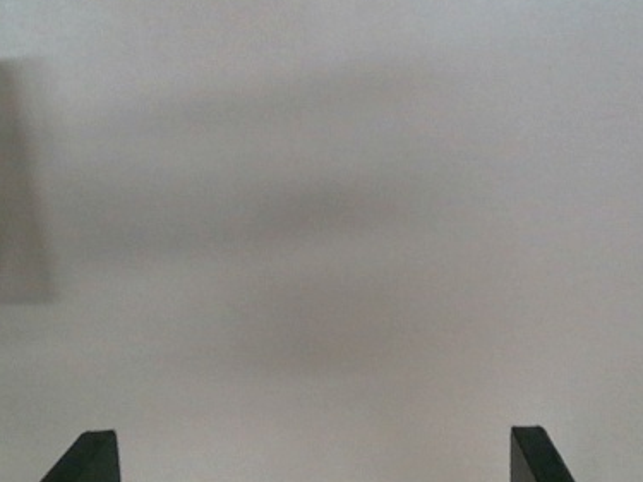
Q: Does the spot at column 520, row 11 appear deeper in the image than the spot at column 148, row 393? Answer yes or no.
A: No
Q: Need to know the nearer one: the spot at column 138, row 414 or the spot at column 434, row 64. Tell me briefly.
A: Going with the spot at column 434, row 64.
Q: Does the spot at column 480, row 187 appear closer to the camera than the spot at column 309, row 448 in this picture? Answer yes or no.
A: Yes
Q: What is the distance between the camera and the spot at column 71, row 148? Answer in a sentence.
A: The depth is 67 cm.
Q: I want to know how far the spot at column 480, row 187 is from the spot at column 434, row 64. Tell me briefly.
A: About 12 cm, straight-line.
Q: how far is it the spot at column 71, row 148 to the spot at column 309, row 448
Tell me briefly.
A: Around 40 cm.
